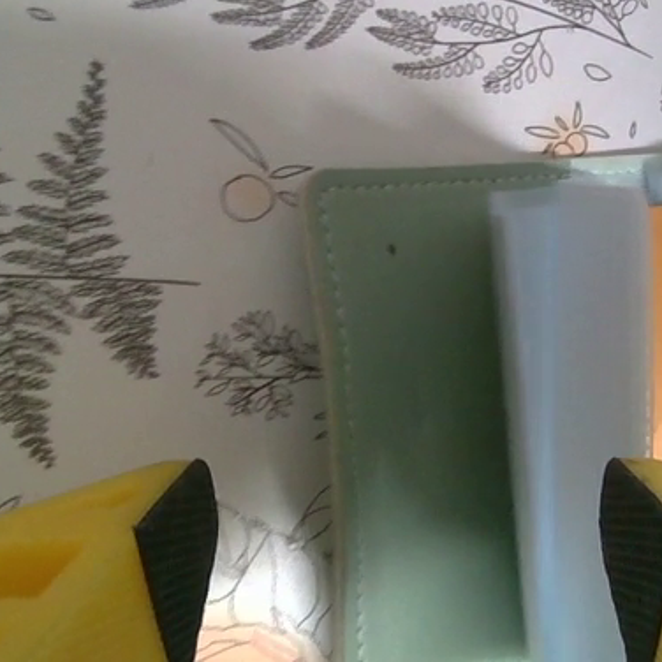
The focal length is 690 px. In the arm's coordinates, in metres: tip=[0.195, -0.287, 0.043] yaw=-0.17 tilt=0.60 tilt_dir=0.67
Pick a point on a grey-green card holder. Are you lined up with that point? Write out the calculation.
Grey-green card holder: pixel (407, 416)
Spot straight below the gripper: (341, 438)
Offset right in the image ≈ 0.011 m
Offset up in the image ≈ 0.004 m
Image right, in the arm's axes = (cos(yaw), sin(yaw)) = (cos(-0.17), sin(-0.17)) = (0.986, -0.169)
Image up, in the arm's axes = (-sin(yaw), cos(yaw)) = (0.169, 0.986)
Move = offset right * image right + offset up * image up = 0.011 * (0.986, -0.169) + 0.004 * (0.169, 0.986) = (0.012, 0.002) m
Goal = tip + move = (0.195, -0.287) + (0.012, 0.002) = (0.207, -0.285) m
Distance to move = sqrt(0.012^2 + 0.002^2) = 0.012 m
Lined up (within 0.02 m)? 0.012 < 0.02, so yes
